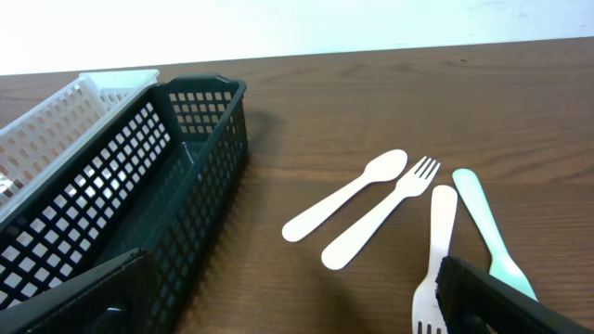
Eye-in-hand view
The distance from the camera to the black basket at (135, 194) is 0.33 meters.
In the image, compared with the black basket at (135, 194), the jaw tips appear lower.
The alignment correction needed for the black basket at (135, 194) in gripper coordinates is 0.18 meters to the left and 0.09 meters down.
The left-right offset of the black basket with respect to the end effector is 0.18 meters to the left.
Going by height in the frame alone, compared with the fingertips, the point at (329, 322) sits lower.
